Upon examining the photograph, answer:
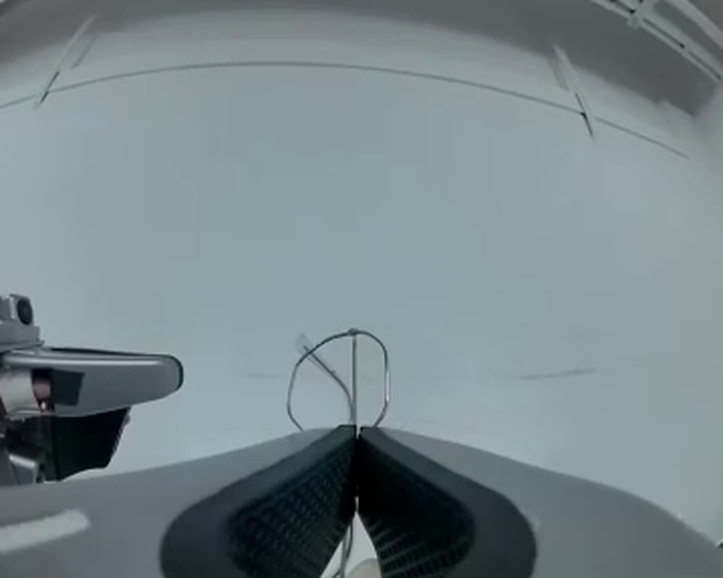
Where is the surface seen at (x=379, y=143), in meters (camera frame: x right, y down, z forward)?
(0.057, -0.456, 0.901)

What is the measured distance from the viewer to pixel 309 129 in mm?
892

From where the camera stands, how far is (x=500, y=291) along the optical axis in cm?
81.5

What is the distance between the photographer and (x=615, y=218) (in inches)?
36.51

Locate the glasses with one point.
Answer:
(343,377)

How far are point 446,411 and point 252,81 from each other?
4.004 feet

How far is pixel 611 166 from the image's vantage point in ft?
3.269

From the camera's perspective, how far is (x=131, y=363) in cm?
14.7

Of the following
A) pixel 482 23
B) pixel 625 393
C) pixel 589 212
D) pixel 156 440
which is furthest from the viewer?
pixel 482 23

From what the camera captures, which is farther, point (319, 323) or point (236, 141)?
point (236, 141)

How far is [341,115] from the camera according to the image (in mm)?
916

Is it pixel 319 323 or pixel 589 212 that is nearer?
pixel 319 323

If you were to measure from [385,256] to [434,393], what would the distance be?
1.237 ft

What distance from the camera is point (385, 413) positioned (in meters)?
0.710

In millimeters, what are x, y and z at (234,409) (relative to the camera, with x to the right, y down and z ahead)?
(-308, 295, 682)

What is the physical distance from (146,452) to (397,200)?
96.6 centimetres

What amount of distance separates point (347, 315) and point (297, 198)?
361 millimetres

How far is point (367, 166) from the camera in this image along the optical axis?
2.877 feet
